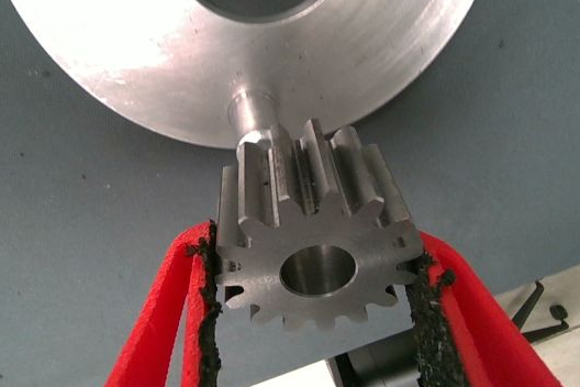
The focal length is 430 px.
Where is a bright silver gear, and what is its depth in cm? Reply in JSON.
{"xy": [320, 238], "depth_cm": 7.9}
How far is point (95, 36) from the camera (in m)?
0.12
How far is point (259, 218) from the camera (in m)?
0.08
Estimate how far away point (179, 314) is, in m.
0.08
